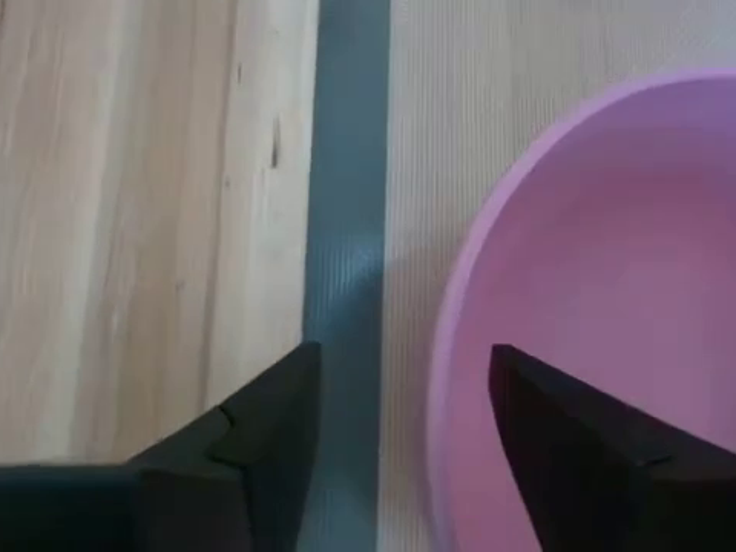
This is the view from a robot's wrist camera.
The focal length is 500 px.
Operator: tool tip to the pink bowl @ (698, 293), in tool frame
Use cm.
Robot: 8.6cm to the right; 0.2cm up; 3.6cm forward
